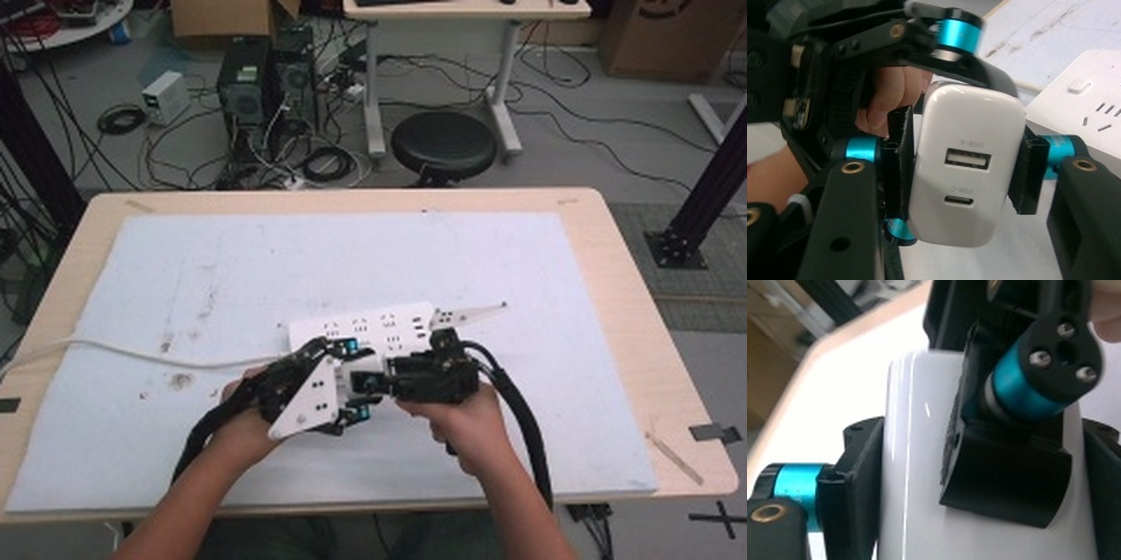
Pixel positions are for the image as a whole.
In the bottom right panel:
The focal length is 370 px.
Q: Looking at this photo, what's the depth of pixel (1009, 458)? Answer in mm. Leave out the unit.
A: 87
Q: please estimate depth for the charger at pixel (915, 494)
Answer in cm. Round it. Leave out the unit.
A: 8
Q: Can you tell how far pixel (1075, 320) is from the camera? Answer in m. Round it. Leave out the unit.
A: 0.08
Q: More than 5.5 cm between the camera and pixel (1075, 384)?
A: Yes
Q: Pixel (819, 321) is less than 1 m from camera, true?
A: No
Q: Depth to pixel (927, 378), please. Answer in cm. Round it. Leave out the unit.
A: 9
